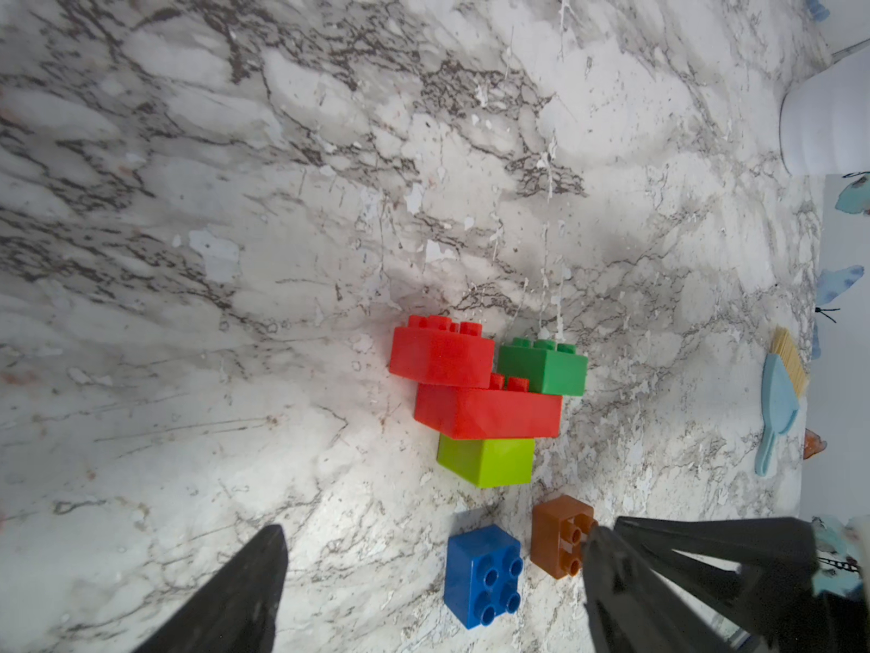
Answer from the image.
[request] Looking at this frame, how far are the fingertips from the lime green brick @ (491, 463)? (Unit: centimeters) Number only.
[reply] 6.1
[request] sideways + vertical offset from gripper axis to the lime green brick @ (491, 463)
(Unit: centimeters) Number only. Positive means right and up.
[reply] [2.4, -2.5]
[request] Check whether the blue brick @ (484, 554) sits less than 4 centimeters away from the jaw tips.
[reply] No
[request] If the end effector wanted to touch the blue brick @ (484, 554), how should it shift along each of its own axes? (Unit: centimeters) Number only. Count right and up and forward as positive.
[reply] [2.4, -7.4, 4.6]
